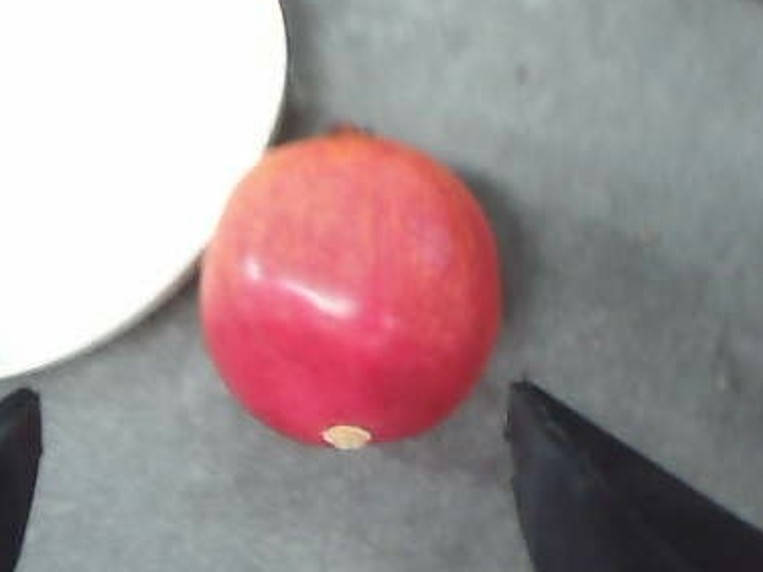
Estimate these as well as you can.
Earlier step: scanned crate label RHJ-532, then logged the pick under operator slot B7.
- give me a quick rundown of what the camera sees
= A round red fruit that looks like a pomegranate sits on a grey surface, right beside a white plate that's partly out of frame. Two dark gripper fingers come in from the lower left and lower right, and neither is holding the fruit.
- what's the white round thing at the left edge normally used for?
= It looks like a plate, which is normally used for holding or serving food.
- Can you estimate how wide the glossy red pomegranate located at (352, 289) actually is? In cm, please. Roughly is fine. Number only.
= 7
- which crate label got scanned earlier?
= The scanned crate label was RHJ-532.
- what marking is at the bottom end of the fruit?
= a small pale tan spot
